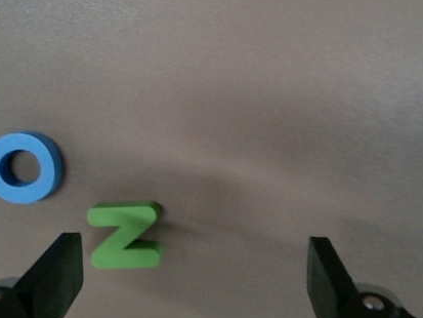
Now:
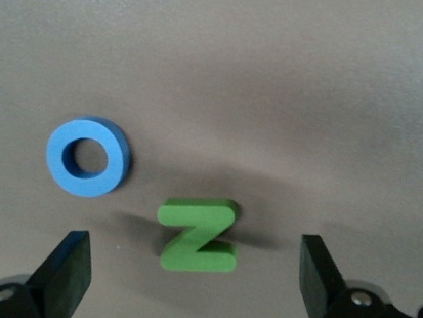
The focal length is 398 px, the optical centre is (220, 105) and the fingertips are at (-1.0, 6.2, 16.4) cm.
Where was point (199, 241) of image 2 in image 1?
[125, 239]
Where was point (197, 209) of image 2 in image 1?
[122, 211]
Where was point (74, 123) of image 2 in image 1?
[10, 136]
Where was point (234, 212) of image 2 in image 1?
[155, 212]
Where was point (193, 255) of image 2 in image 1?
[120, 253]
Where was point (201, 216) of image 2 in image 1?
[126, 217]
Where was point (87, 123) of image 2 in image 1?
[22, 136]
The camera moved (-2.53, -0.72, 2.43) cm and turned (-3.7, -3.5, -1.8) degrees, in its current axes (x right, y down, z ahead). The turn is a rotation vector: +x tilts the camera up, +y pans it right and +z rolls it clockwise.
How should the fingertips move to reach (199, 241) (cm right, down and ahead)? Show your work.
Same point in image 1: (125, 239)
Lens distortion: small
Without the rotation = (125, 239) rotated by (3.7, 3.5, 1.8) degrees = (148, 207)
Shift in x = 148 − 199 = -51 px
Pixels from centre = 148 − 220 = -72 px
Depth = (focal length × move right − pixels from centre × move ahead) / shift = (398 × (-2.53) − (-72) × 2.43) / (-51) = (-1006.94 − (-174.96)) / (-51) = -831.98 / (-51) = 16.3 cm
Right of the camera = (x − centre x) × depth / focal length = (199 − 220) × 16.3 / 398 = -0.9 cm
Down from the camera = (y − centre y) × depth / focal length = (241 − 105) × 16.3 / 398 = 5.6 cm
From the fingertips = (right, down, depth) − fingertips = (-0.9, 5.6, 16.3) − (-1.0, 6.2, 16.4) = (0.1, -0.6, -0.1) cm
Would closing now pinch that exact spot? yes
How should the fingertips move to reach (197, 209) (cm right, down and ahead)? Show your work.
Same point in image 1: (122, 211)
Lens distortion: small
Without the rotation = (122, 211) rotated by (3.7, 3.5, 1.8) degrees = (146, 180)
Shift in x = 146 − 197 = -51 px
Pixels from centre = 146 − 220 = -74 px
Depth = (focal length × move right − pixels from centre × move ahead) / shift = (398 × (-2.53) − (-74) × 2.43) / (-51) = (-1006.94 − (-179.82)) / (-51) = -827.12 / (-51) = 16.2 cm
Right of the camera = (x − centre x) × depth / focal length = (197 − 220) × 16.2 / 398 = -0.9 cm
Down from the camera = (y − centre y) × depth / focal length = (209 − 105) × 16.2 / 398 = 4.2 cm
From the fingertips = (right, down, depth) − fingertips = (-0.9, 4.2, 16.2) − (-1.0, 6.2, 16.4) = (0.1, -2.0, -0.2) cm
Would closing now pinch that exact spot? no
